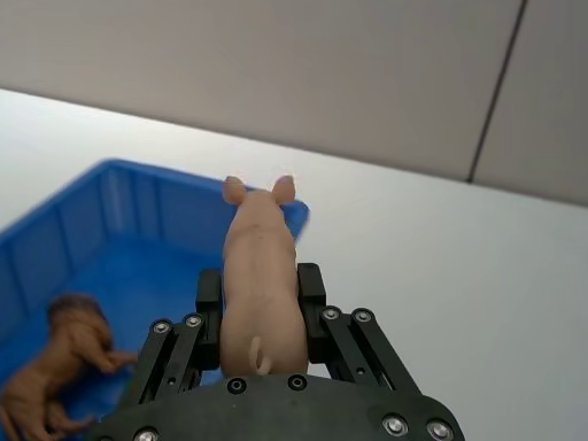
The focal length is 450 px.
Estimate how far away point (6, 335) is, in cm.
29.8
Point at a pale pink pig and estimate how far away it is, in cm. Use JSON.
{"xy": [262, 332], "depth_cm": 13.6}
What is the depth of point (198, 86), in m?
0.582
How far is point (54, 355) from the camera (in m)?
0.255
